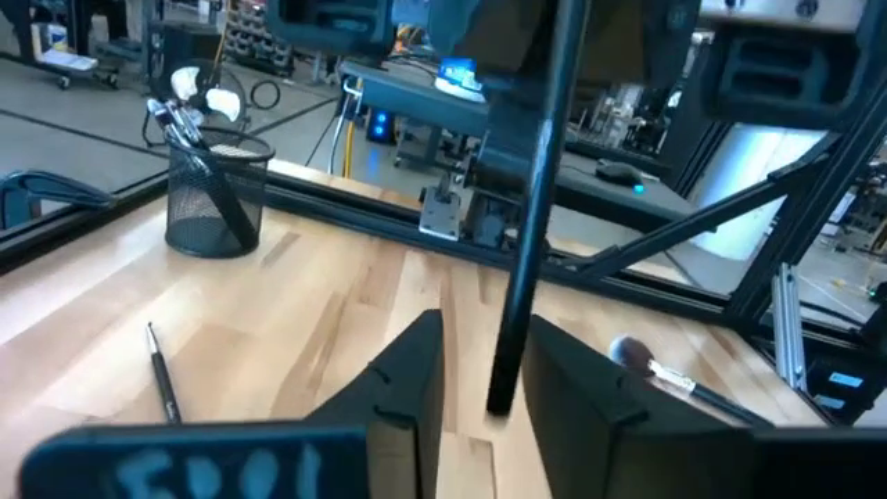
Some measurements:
Along the gripper's forward direction, how far do the fingertips have left to the black-handled brush at (629, 352) in cm? Digits only. 27.6
Would the gripper have to move left or right to meet the black-handled brush at (629, 352)? right
